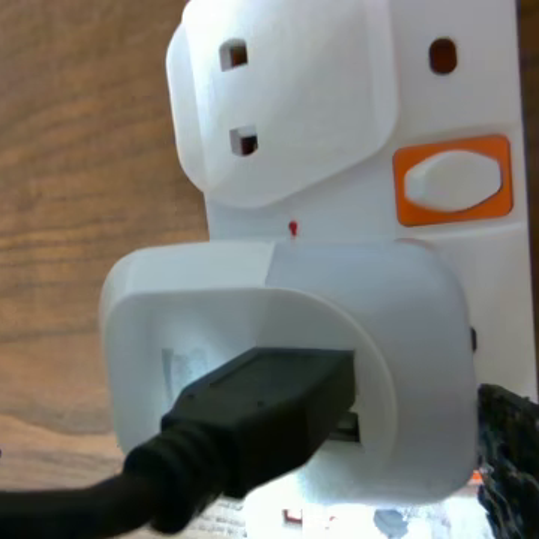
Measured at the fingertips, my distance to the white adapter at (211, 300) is 32 millimeters.
